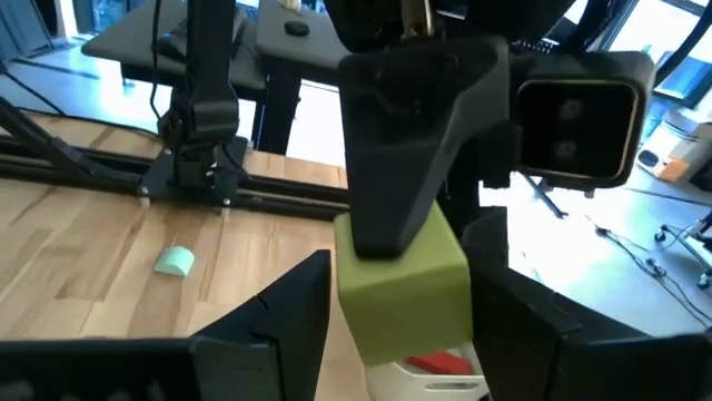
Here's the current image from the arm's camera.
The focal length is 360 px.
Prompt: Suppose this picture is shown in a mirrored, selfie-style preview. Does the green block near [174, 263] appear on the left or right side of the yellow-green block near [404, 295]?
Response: right

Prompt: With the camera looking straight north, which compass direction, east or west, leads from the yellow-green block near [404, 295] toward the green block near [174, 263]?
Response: west

